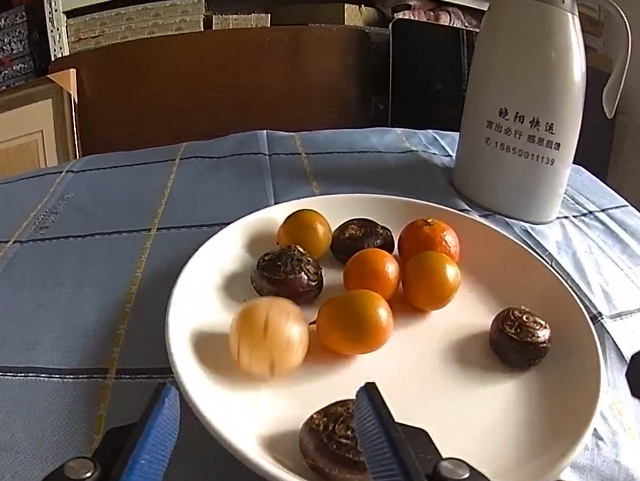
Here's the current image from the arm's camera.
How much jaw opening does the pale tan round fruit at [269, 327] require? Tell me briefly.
roughly 3.9 centimeters
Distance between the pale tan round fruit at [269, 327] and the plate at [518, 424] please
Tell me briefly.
Looks like 14.3 centimeters.
